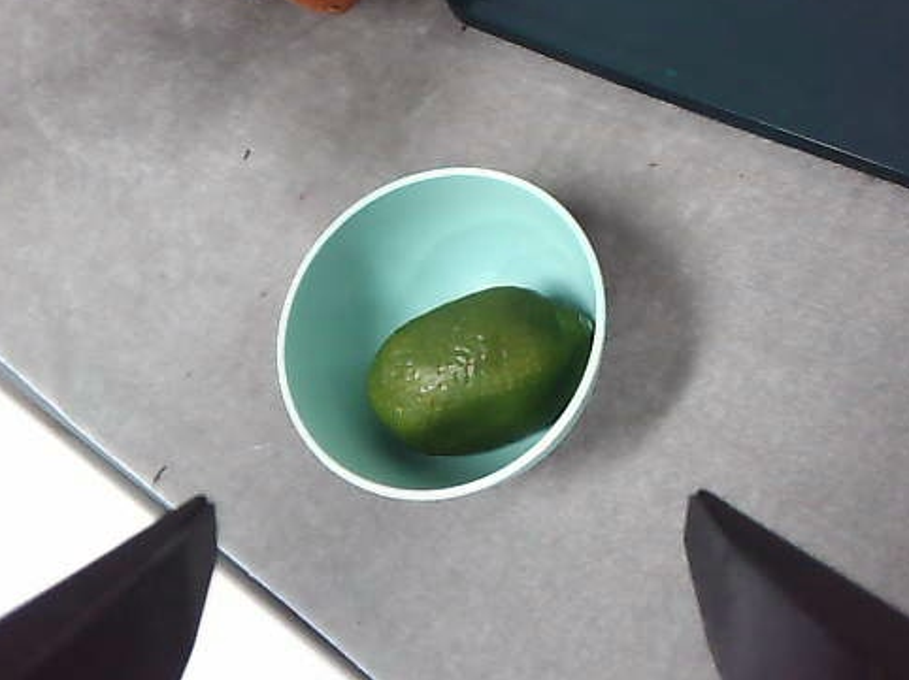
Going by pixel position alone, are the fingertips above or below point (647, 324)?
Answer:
Below
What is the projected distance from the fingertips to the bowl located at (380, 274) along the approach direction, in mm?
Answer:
Approximately 218 mm
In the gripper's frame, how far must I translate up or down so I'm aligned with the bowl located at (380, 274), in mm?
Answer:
34 mm down
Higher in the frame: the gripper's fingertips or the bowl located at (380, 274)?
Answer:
The bowl located at (380, 274)
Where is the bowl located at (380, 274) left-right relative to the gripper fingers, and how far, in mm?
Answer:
29 mm left
